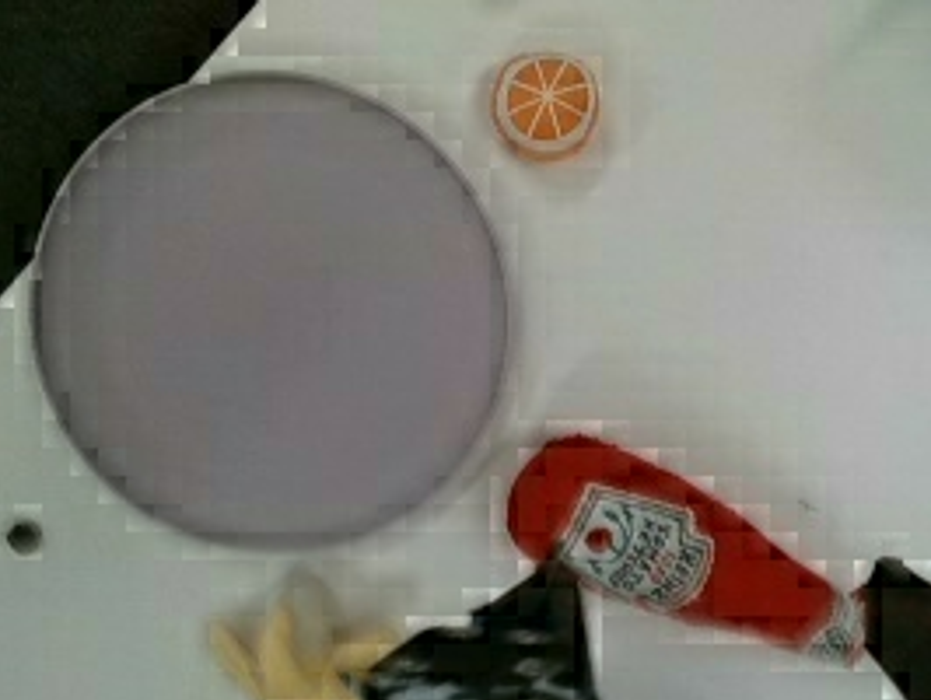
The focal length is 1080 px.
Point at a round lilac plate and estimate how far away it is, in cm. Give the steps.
Pixel: (271, 306)
Edges: (36, 311), (505, 311)
Size in the image = 505 − 36 = 469 px
Real size ≈ 23.6 cm
Distance from the camera = focal length × real size / size in the image = 1080 × 23.6 / 469 = 54.3 cm
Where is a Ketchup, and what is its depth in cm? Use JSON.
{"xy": [673, 561], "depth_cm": 53.9}
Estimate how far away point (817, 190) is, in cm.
58.6
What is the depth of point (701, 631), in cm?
57.1
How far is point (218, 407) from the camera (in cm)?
55.4
